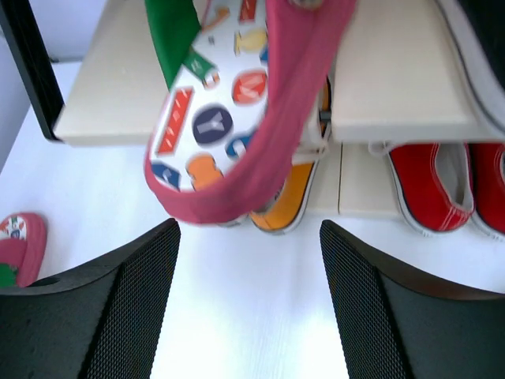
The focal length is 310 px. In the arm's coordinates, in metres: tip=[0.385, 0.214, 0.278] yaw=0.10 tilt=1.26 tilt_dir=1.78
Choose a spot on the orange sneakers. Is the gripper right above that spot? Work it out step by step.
Orange sneakers: at (295, 197)
Where the gripper would land: (319, 277)
Offset right in the picture ≈ -0.014 m
Offset up in the picture ≈ 0.084 m
Picture right, in the arm's axes = (cos(yaw), sin(yaw)) = (cos(0.10), sin(0.10)) = (0.995, 0.100)
Picture up, in the arm's axes = (-sin(yaw), cos(yaw)) = (-0.100, 0.995)
Move = offset right × picture right + offset up × picture up = -0.014 × (0.995, 0.100) + 0.084 × (-0.100, 0.995) = (-0.022, 0.082) m
Target = tip + move = (0.385, 0.214) + (-0.022, 0.082) = (0.363, 0.296) m
Distance to move = √((-0.022)² + 0.082²) = 0.085 m
Lined up (within 0.02 m)? 0.085 ≥ 0.02, so no
